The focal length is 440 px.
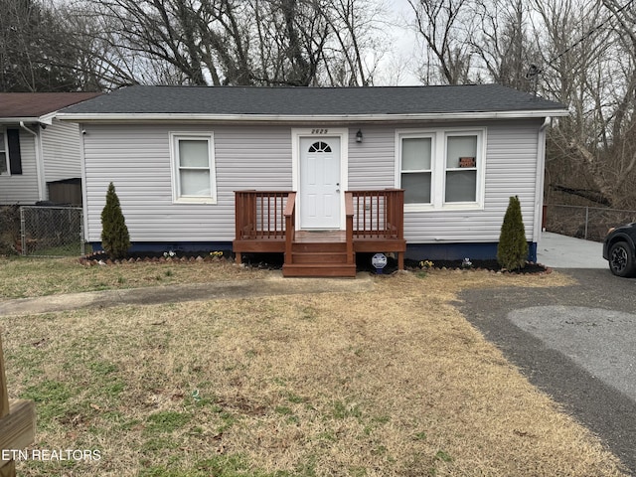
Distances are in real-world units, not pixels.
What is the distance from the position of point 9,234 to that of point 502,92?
1056cm

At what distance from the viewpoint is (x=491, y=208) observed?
829 centimetres

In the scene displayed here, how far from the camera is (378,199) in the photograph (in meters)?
7.42

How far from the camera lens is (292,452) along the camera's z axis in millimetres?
2490

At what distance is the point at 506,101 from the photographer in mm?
8141

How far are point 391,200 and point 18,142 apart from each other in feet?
34.5

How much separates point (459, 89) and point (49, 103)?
11.6 meters

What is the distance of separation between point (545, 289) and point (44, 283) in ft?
24.4

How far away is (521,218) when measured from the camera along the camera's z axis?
7.47 m

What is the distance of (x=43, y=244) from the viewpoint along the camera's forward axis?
9641 millimetres

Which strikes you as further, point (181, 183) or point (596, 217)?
point (596, 217)

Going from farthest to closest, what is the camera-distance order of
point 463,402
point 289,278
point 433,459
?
point 289,278
point 463,402
point 433,459

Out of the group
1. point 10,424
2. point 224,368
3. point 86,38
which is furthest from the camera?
point 86,38

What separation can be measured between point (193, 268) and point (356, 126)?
3936 mm

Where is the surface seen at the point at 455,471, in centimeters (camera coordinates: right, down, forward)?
(72, 122, 232)

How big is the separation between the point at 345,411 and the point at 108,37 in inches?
853

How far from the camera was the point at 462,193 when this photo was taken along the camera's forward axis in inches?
330

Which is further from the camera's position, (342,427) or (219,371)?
(219,371)

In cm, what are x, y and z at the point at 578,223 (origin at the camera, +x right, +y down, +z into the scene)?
(793, -47, 1345)

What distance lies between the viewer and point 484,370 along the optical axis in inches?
142

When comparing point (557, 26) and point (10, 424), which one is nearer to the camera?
point (10, 424)

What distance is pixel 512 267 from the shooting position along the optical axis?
7.60 m

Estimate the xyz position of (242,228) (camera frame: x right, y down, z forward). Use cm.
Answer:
(-130, -18, 769)
